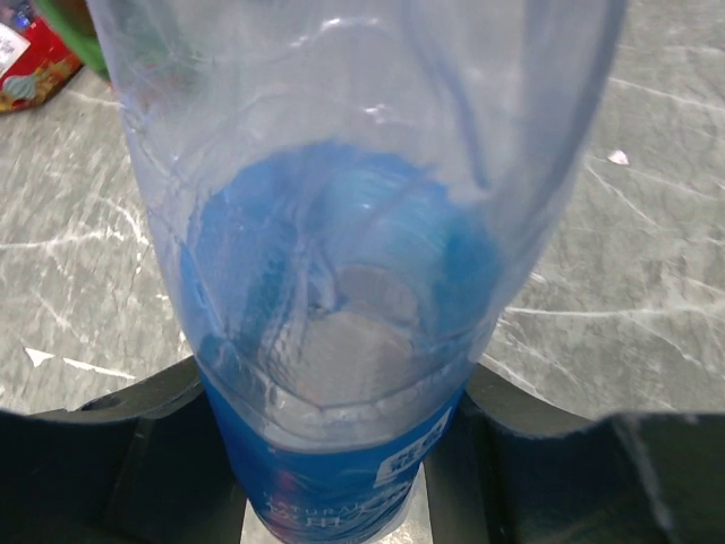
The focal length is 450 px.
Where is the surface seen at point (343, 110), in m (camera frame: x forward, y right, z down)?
(0.271, -0.011, -0.101)

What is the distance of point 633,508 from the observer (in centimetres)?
3.6

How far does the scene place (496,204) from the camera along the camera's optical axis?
250 mm

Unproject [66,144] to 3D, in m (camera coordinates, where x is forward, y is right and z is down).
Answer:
(0.374, -0.251, -0.111)

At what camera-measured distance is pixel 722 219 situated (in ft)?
0.699

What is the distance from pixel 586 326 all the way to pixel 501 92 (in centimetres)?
14.8

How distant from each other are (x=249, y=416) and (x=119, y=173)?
0.328 metres

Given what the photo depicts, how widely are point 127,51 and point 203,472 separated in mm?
316

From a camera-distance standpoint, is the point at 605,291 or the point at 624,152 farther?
the point at 624,152

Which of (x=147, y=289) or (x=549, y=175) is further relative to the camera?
(x=147, y=289)

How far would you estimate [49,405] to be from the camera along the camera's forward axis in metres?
0.283

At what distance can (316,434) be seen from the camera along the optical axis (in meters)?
0.077

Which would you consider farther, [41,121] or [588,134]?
[41,121]

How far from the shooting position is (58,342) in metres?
0.299

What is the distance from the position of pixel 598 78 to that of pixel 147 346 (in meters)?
0.319

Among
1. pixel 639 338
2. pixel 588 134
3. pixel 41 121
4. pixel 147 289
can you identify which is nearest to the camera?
pixel 639 338

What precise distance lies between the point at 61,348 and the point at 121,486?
29.1cm

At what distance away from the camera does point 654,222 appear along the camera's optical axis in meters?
0.221

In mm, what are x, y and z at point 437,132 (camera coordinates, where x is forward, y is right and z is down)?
(265, 46, -85)

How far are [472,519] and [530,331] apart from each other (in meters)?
0.158

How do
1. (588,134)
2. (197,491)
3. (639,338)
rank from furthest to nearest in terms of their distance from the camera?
(588,134), (639,338), (197,491)

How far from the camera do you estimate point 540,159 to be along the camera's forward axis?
25.4 cm

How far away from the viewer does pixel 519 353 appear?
8.55 inches
